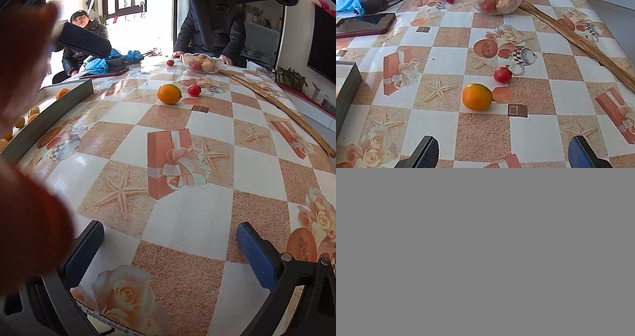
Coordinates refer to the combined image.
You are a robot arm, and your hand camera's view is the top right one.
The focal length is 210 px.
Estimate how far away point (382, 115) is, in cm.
24.0
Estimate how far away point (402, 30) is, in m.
0.370
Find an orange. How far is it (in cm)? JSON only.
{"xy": [476, 96], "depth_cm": 24.5}
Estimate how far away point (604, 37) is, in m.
0.411
